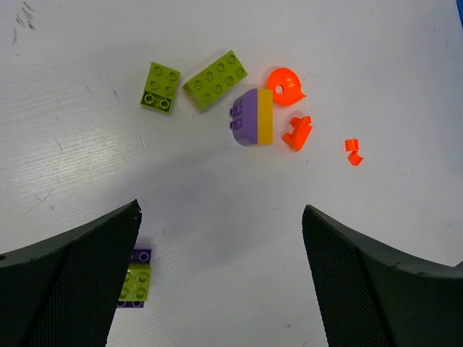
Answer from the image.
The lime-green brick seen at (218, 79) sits 18.9 cm from the gripper's fingertips.
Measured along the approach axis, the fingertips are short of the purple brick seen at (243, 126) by 16.3 cm.
